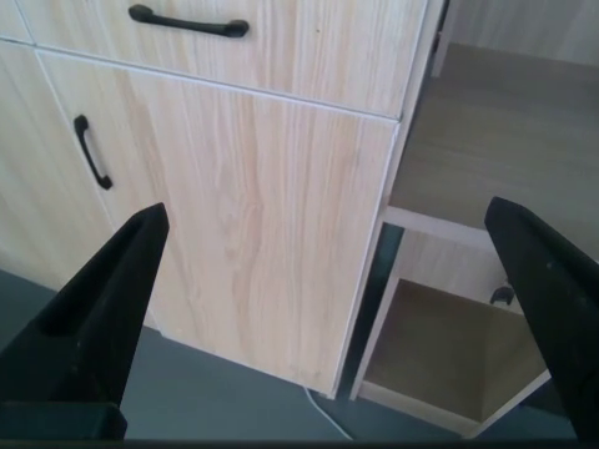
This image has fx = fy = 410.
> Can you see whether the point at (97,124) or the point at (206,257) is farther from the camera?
point at (206,257)
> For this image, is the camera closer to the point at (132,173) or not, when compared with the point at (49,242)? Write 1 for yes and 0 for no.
1
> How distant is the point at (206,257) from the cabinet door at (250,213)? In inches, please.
7.2
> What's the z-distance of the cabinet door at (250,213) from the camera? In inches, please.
23.8
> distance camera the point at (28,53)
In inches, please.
21.0
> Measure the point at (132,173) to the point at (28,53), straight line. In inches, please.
8.1
